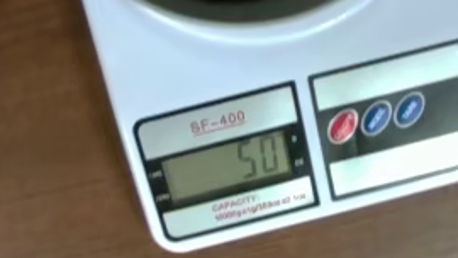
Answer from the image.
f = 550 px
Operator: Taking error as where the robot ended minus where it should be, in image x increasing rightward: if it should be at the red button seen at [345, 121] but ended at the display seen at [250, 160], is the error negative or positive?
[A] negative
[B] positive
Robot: [A]
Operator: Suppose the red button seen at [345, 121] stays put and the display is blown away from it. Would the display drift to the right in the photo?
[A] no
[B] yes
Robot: [A]
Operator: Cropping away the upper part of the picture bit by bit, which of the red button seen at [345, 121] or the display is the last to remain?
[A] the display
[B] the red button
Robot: [A]
